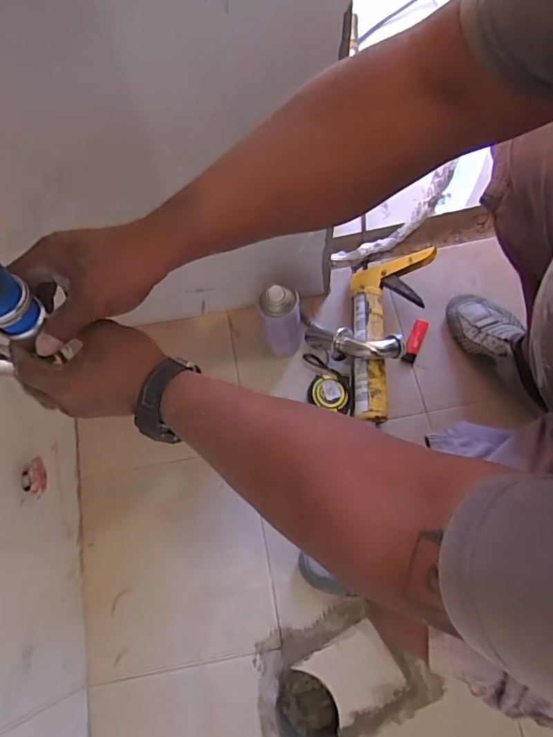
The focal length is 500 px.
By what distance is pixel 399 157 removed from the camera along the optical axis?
14.18 inches

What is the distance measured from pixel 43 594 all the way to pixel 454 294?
2.765ft

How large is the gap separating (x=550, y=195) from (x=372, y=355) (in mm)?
328

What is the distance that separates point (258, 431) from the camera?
33.6 centimetres

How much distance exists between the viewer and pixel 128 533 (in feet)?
2.657

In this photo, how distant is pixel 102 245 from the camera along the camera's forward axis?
0.380m

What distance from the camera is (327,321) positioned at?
938 millimetres

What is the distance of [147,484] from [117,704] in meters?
0.310

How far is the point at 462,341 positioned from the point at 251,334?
373 mm

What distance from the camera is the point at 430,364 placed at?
0.887 metres

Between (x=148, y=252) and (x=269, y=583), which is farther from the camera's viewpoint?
(x=269, y=583)

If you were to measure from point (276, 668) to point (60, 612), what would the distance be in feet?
1.045

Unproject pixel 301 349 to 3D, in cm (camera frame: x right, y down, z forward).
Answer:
(4.5, -3.4, 89.2)

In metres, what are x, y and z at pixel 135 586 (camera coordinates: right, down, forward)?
(-0.222, 0.345, 0.785)

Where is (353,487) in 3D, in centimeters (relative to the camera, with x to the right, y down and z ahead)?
(4.5, 6.9, 28.8)

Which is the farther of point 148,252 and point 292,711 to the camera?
point 292,711

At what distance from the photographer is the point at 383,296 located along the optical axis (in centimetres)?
88.3

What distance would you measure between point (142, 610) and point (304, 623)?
0.251 meters

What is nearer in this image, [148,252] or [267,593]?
[148,252]

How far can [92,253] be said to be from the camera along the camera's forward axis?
1.249 ft

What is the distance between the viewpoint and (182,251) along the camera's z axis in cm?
39.6

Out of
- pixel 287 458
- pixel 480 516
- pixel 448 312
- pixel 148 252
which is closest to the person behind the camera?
pixel 480 516

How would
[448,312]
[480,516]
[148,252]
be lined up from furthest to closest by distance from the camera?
[448,312] > [148,252] > [480,516]
